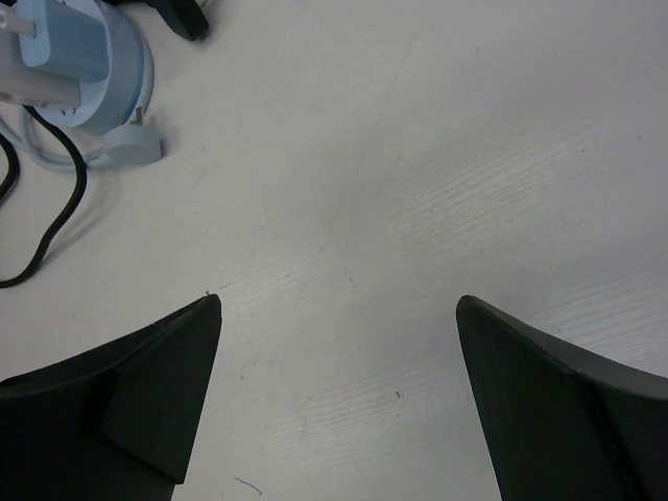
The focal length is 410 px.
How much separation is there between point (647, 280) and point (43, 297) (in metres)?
0.453

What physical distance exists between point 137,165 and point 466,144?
25.0 centimetres

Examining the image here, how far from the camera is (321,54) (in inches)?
10.50

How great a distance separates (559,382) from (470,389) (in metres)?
0.170

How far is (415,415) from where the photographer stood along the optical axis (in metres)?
0.251

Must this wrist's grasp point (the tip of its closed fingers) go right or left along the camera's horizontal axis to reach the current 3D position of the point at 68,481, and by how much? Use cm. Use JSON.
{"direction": "left", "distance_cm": 4.6}

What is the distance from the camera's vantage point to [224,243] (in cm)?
29.6

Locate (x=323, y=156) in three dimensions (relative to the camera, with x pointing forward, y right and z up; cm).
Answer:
(26.8, -1.3, 6.6)

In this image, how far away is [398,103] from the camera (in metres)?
0.250

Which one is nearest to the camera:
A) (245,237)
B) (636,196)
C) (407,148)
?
(636,196)

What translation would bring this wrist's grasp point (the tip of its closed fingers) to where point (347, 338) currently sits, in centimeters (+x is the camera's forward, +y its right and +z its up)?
(11.6, 0.4, -3.5)

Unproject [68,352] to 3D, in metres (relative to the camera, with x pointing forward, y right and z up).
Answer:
(0.354, -0.239, -0.083)

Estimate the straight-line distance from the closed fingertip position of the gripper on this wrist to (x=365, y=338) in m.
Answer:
0.117

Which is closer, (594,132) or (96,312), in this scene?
(594,132)

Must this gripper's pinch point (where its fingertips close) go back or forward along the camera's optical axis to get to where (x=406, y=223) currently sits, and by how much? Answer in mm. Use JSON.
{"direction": "forward", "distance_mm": 101}

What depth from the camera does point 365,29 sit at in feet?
0.840

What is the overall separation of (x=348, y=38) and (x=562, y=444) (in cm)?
25.6

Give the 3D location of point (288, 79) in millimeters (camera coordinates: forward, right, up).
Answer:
(275, -36, 119)

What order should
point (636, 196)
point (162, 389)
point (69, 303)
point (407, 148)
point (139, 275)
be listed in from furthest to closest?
1. point (69, 303)
2. point (139, 275)
3. point (407, 148)
4. point (636, 196)
5. point (162, 389)

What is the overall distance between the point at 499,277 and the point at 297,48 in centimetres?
19.6

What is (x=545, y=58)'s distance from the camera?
0.222 metres

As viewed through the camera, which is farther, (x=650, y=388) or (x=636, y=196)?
(x=636, y=196)

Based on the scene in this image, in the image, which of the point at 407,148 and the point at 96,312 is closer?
the point at 407,148

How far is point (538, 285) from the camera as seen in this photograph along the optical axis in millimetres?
226

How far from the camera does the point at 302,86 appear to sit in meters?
0.272

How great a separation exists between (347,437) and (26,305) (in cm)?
31.9

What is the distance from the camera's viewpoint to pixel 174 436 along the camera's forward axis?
11.0cm
